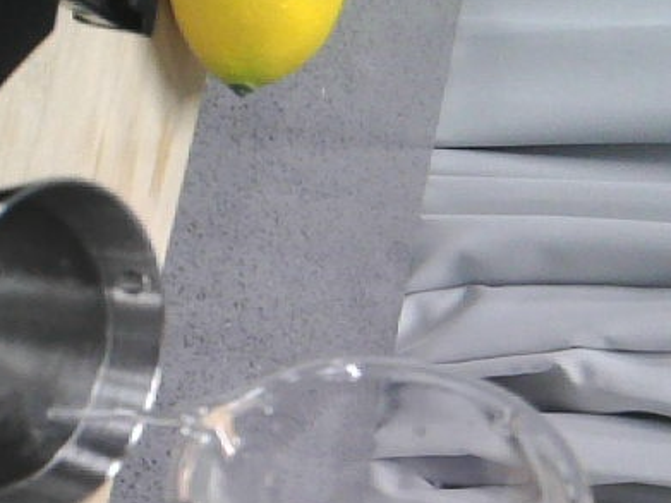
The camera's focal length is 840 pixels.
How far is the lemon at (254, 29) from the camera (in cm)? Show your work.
True size ≈ 5.3 cm
Edges: (181, 29), (332, 29)
Apparent size = 332 − 181 = 151 px
Depth = focal length × true size ÷ apparent size = 840 × 5.3 ÷ 151 = 29.5 cm
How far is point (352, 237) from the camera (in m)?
0.538
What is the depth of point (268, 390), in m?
0.111
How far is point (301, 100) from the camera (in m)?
0.450
